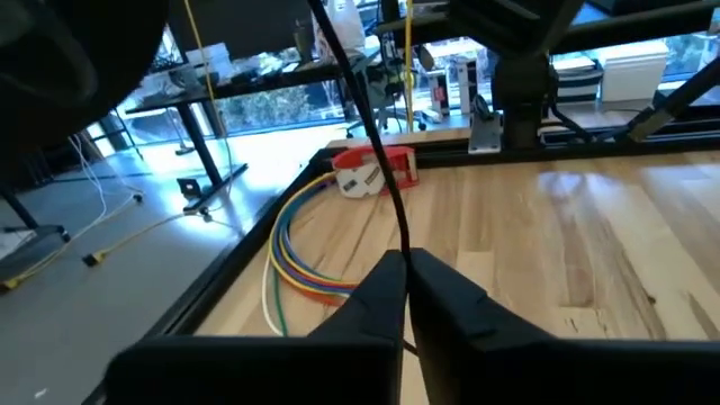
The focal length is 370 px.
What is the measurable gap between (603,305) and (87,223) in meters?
3.538

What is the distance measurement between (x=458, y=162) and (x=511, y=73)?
0.156 m

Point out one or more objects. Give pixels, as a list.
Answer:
- cord (390, 183)

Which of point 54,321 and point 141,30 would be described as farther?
point 54,321

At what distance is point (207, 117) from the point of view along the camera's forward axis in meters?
3.556

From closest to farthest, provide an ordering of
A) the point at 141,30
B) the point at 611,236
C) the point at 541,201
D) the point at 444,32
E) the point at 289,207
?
1. the point at 141,30
2. the point at 611,236
3. the point at 541,201
4. the point at 289,207
5. the point at 444,32

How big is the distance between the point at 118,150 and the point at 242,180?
2352 millimetres

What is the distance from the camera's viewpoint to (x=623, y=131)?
0.531m

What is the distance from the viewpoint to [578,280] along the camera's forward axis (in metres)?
0.348

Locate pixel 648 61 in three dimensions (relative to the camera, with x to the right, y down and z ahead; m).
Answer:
(1.954, -0.992, 2.466)

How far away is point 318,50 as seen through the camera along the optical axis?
2.069 meters

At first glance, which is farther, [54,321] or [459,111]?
[459,111]

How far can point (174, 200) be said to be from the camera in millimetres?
2941

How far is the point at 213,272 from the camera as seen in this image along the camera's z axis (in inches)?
17.95

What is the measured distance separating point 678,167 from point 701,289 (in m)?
0.238

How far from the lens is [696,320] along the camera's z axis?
0.289m

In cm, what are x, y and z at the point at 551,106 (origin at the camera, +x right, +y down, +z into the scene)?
(28.2, -14.9, 54.1)

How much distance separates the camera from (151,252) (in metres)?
2.288
